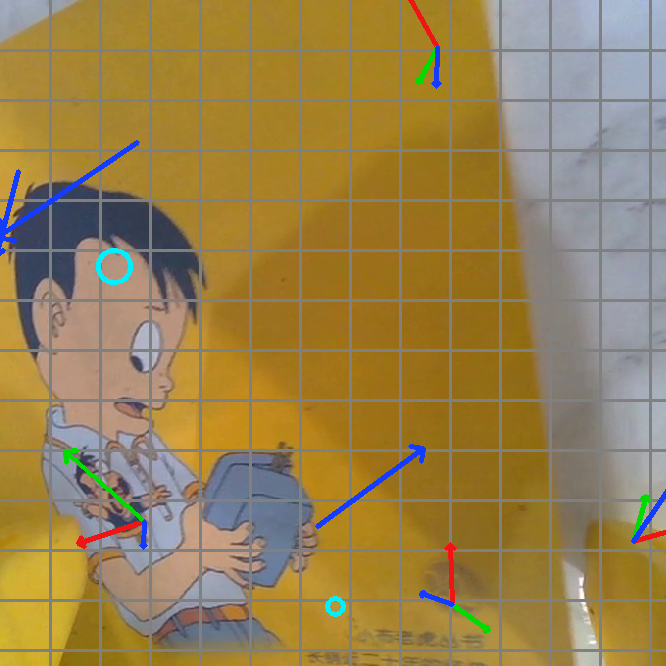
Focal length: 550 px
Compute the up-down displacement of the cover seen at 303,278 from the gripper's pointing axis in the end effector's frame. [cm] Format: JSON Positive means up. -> {"up_cm": 3.9}
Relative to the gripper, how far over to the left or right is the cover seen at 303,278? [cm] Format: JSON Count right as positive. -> {"right_cm": -0.6}
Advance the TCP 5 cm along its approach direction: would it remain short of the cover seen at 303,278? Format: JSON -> {"answer": false}
